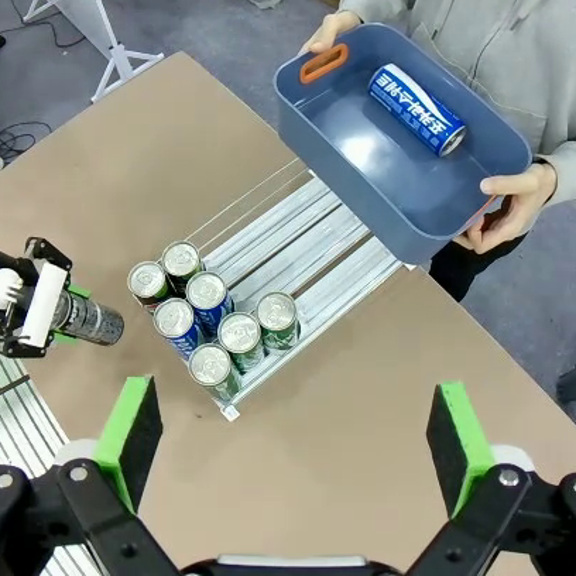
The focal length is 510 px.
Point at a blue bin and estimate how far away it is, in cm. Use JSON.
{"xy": [415, 198], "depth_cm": 62.7}
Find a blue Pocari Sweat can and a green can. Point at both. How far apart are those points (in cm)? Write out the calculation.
Blue Pocari Sweat can: at (421, 113), depth ≈ 61.9 cm
Green can: at (277, 311), depth ≈ 62.2 cm
Offset across the image ≈ 31.0 cm
Depth offset = 62.2 - 61.9 = 0.3 cm
Straight-line distance = sqrt(offset across the image^2 + depth offset^2) = sqrt(31.0^2 + 0.3^2) = 31.0 cm
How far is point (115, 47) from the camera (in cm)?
193.1
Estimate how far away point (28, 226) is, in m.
0.847
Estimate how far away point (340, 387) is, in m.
0.716
